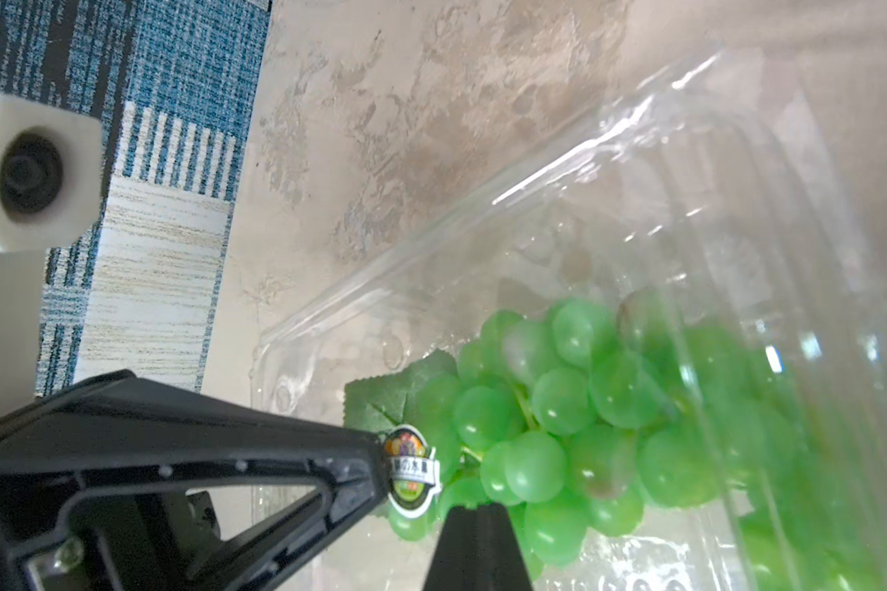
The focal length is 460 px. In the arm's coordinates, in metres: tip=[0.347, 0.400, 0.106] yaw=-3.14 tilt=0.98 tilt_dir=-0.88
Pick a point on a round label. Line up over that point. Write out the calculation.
Round label: pixel (413, 466)
Where the gripper would land: (595, 501)
Offset right in the image ≈ -0.033 m
Offset up in the image ≈ 0.009 m
Image right, in the arm's axes = (cos(yaw), sin(yaw)) = (cos(-3.14), sin(-3.14)) = (-1.000, -0.002)
Image up, in the arm's axes = (-sin(yaw), cos(yaw)) = (0.002, -1.000)
Move = offset right × image right + offset up × image up = -0.033 × (-1.000, -0.002) + 0.009 × (0.002, -1.000) = (0.033, -0.009) m
Goal = tip + move = (0.347, 0.400) + (0.033, -0.009) = (0.380, 0.391) m
Distance to move = √(0.033² + (-0.009)²) = 0.034 m
Lined up already (within 0.02 m)? 0.034 ≥ 0.02, so no
